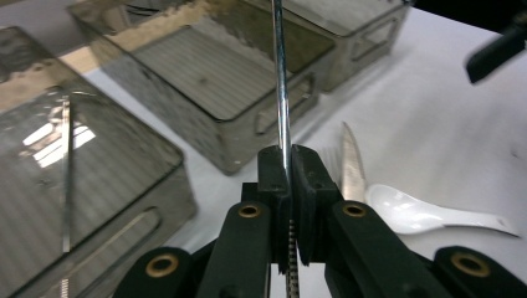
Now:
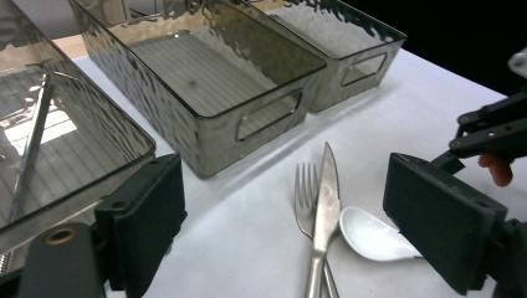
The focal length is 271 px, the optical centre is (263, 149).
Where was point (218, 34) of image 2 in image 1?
[219, 24]
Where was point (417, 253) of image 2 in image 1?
[446, 222]
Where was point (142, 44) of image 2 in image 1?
[147, 47]
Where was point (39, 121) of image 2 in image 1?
[70, 141]
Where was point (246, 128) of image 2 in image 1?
[264, 119]
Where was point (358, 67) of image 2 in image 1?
[368, 38]
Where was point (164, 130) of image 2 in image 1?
[185, 134]
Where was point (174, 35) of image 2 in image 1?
[176, 32]
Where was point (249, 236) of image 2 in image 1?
hidden
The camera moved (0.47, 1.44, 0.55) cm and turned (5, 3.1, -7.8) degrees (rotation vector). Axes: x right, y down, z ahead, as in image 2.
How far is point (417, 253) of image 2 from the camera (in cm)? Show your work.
Same point in image 1: (446, 222)
Lens distortion: small
Corrected for the turn = (446, 222) rotated by (-5, -3.1, 7.8) degrees = (418, 268)
Parallax in y = 268 - 253 = 15 px
Pixels from centre = 268 - 149 = 119 px
Depth = (focal length * move down - pixels from centre * move ahead) / parallax = (271 * 1.44 - 119 * 0.55) / 15 = (390.24 - 65.45) / 15 = 324.79 / 15 = 21.7 cm
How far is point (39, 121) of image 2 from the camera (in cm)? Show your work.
Same point in image 1: (70, 141)
Lens distortion: small
Corrected for the turn = (70, 141) rotated by (-5, -3.1, 7.8) degrees = (49, 137)
Parallax in y = 137 - 121 = 16 px
Pixels from centre = 137 - 149 = -12 px
Depth = (focal length * move down - pixels from centre * move ahead) / parallax = (271 * 1.44 - (-12) * 0.55) / 16 = (390.24 - (-6.6)) / 16 = 396.84 / 16 = 24.8 cm
